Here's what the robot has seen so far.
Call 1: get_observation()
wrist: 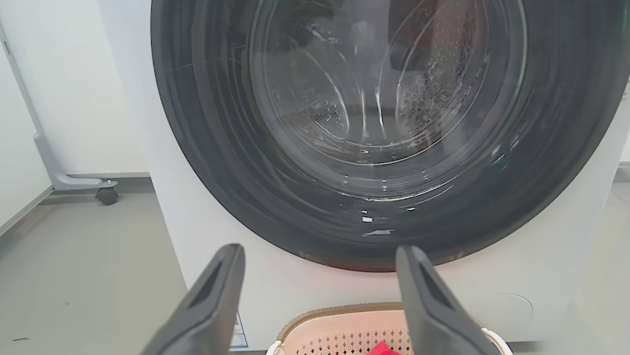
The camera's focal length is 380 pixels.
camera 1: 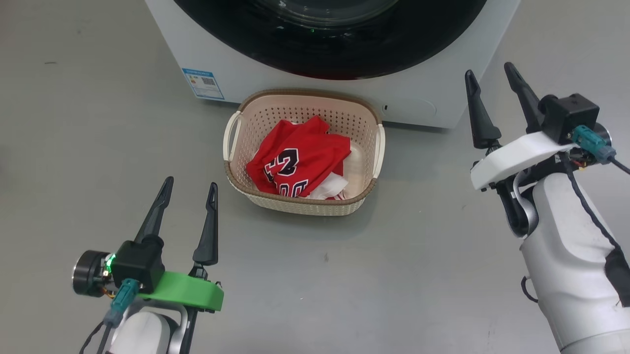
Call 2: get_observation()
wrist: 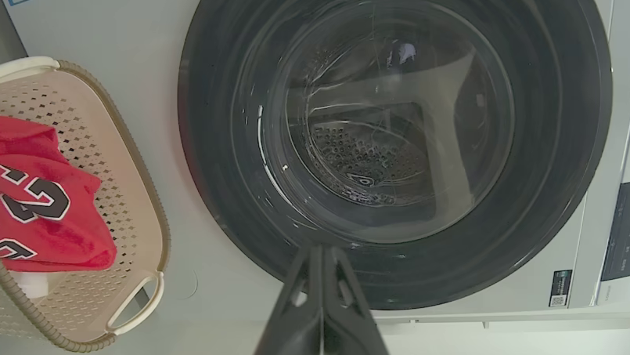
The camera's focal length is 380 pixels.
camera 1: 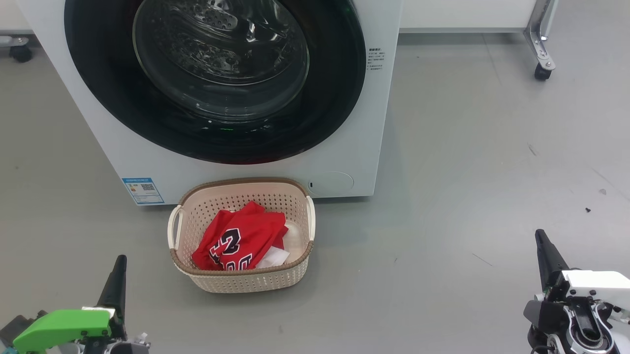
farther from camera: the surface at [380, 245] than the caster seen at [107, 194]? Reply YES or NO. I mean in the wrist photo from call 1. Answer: NO
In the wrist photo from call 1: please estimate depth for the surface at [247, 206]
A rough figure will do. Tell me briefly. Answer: Looks like 49 centimeters.
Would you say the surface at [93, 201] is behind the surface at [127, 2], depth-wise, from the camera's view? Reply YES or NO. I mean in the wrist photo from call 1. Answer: YES
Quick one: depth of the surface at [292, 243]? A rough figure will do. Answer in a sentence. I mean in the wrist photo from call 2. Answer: I'd say 50 centimeters.
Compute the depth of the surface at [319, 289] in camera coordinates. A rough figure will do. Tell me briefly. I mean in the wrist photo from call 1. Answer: About 54 centimeters.
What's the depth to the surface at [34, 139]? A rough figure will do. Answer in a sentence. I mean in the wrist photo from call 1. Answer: That's 115 centimeters.
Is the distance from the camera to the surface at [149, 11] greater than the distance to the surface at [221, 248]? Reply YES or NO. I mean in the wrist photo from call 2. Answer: NO
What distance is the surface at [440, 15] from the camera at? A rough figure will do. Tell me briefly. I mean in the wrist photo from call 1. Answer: 43 centimeters, roughly.
